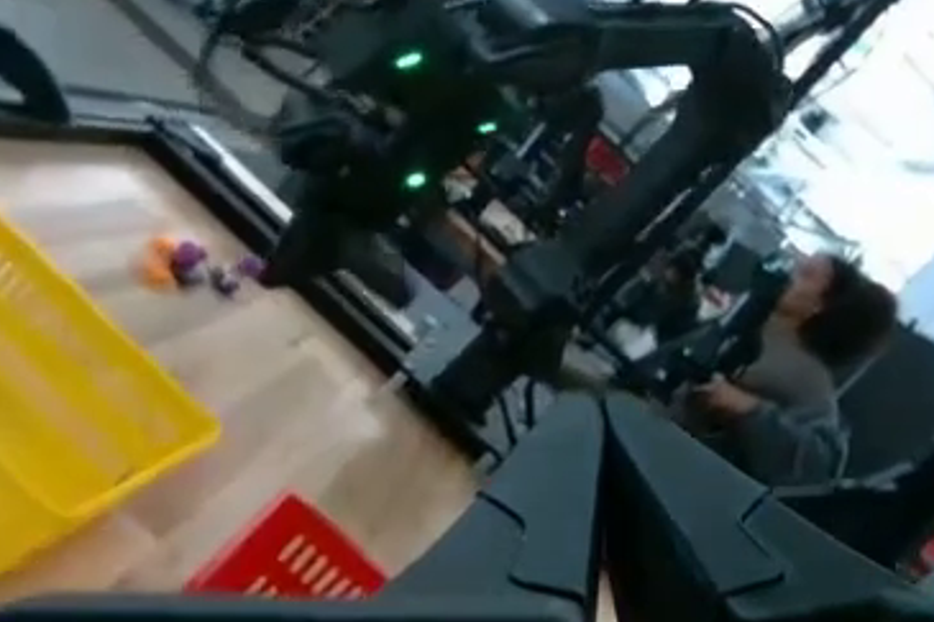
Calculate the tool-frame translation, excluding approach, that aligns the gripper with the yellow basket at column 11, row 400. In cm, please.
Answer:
Move 24 cm to the left and 12 cm down.
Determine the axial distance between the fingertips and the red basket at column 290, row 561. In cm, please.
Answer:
21 cm forward.
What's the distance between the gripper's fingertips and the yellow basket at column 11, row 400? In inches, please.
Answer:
Something like 14 in.
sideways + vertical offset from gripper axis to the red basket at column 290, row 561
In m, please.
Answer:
The in-plane displacement from the gripper axis to the red basket at column 290, row 561 amounts to 0.12 m to the left and 0.19 m down.
